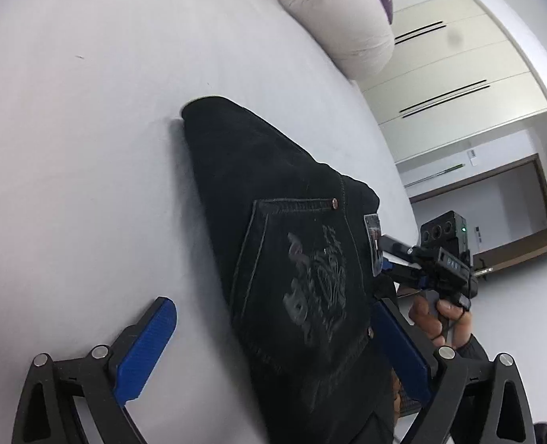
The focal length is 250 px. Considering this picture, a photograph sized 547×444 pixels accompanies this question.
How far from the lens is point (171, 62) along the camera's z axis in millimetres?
197

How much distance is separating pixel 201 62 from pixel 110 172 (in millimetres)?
186

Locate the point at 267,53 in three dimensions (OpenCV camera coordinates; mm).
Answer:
(-13, -328, 399)

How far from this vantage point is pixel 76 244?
103 millimetres

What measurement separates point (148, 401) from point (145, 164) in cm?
15.4

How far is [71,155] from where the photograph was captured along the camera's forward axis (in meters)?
0.109

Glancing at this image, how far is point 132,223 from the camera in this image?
0.447ft

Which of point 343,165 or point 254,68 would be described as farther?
point 343,165

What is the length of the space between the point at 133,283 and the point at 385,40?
126.9cm

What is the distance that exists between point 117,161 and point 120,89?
2.65 inches

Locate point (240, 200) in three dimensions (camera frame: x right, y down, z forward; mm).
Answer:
(-20, -14, 152)

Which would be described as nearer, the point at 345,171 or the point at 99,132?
the point at 99,132

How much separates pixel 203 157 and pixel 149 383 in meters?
0.149

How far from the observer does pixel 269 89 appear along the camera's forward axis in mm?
351

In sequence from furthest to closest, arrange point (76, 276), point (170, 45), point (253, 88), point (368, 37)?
point (368, 37) > point (253, 88) > point (170, 45) > point (76, 276)

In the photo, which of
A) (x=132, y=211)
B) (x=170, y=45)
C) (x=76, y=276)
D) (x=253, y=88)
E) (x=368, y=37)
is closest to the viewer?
(x=76, y=276)

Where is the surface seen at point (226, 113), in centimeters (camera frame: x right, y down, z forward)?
(-3.7, -8.6, 17.9)

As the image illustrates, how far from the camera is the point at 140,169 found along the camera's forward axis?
0.150 metres

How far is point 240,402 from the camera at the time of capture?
0.472ft

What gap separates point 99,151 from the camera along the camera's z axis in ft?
0.414

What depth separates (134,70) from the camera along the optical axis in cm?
15.9

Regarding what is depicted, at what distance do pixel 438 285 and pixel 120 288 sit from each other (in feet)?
1.091

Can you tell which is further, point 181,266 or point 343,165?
point 343,165
